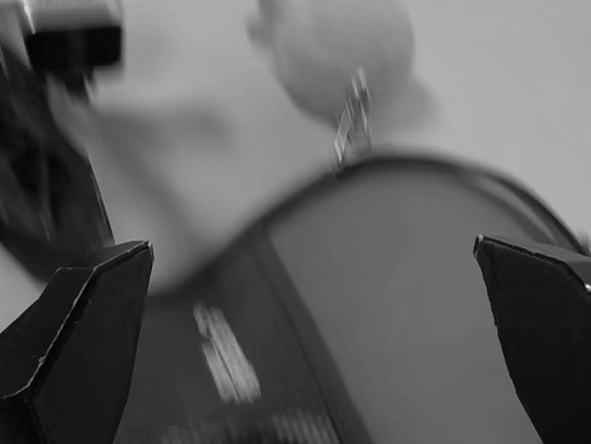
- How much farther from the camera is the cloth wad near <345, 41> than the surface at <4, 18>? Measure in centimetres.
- roughly 6.8 centimeters
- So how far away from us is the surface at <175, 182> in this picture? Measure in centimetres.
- roughly 24.0 centimeters
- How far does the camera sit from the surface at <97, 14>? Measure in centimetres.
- roughly 17.8 centimeters
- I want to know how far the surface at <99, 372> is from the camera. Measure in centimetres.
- roughly 7.3 centimeters
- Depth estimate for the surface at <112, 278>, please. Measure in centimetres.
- roughly 8.0 centimeters
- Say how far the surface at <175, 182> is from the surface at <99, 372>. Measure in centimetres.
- roughly 17.5 centimeters
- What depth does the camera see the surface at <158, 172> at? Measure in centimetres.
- roughly 24.0 centimeters
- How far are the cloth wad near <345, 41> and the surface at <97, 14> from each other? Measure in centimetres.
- roughly 11.1 centimeters
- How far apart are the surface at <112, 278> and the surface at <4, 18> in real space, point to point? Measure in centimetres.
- roughly 13.5 centimeters
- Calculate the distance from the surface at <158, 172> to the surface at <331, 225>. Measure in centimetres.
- roughly 8.8 centimeters
